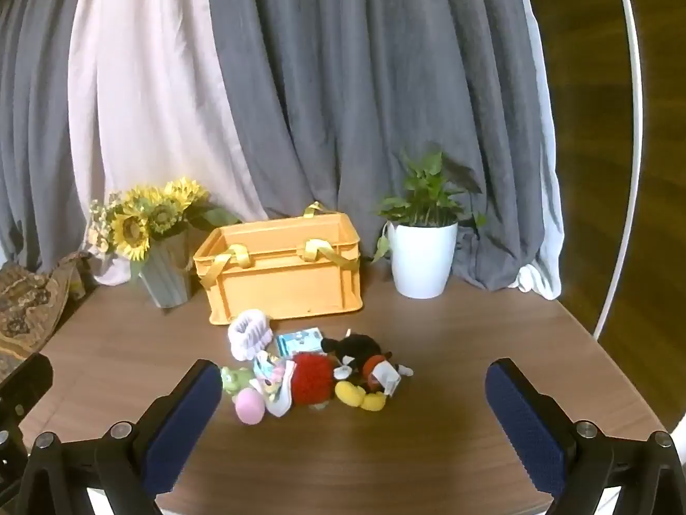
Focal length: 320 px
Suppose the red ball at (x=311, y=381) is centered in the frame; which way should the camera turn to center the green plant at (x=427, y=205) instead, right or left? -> Right
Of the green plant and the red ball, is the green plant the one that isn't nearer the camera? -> Yes
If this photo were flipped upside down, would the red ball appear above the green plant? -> Yes
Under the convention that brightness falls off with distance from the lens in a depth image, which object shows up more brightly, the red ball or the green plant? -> The red ball
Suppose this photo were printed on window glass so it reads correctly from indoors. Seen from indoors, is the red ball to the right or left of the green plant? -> Left
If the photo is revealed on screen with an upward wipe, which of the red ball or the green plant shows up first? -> The red ball
